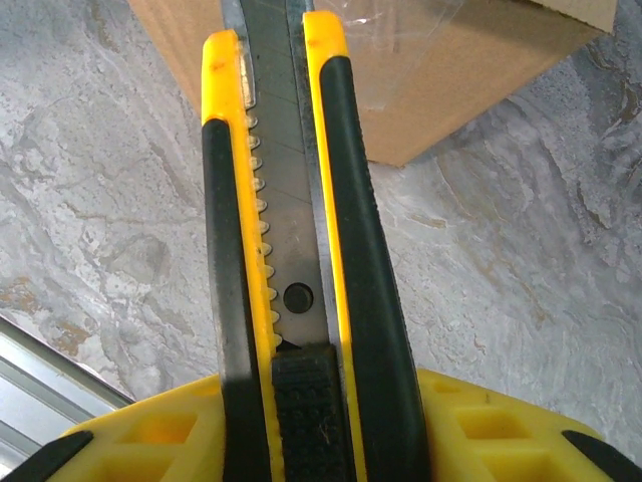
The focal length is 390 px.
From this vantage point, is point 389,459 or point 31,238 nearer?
point 389,459

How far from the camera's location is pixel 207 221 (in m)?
0.075

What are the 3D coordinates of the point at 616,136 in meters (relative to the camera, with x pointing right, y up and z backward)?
(0.210, 0.075, -0.277)

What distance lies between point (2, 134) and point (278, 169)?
0.237m

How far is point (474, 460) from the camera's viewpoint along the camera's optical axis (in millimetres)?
56

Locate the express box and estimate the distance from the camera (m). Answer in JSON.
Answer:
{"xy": [432, 80], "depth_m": 0.142}

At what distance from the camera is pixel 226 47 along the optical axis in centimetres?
7.7

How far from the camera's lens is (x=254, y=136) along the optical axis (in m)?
0.079

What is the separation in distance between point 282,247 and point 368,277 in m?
0.019

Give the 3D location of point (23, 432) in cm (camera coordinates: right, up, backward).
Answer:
(-17.2, -11.0, -22.3)

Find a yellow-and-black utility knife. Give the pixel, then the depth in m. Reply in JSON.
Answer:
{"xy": [286, 250], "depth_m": 0.076}

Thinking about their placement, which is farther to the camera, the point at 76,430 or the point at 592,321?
the point at 592,321

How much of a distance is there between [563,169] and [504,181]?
46 mm

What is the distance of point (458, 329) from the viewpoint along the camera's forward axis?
10.24 inches

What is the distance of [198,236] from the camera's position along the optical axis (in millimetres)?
240

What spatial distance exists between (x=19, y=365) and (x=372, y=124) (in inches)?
9.39

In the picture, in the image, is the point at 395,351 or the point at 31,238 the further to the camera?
the point at 31,238

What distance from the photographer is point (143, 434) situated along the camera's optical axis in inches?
2.72

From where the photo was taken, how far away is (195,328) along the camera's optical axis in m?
0.238
